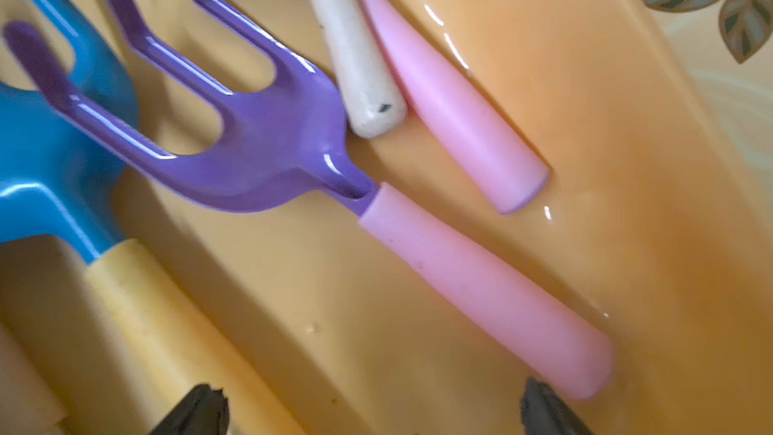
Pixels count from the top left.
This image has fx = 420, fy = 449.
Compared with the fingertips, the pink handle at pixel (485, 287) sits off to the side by 1.7 inches to the right.
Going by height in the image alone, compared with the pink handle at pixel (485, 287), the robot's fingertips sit lower.
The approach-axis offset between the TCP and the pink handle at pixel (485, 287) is 2.1 inches.
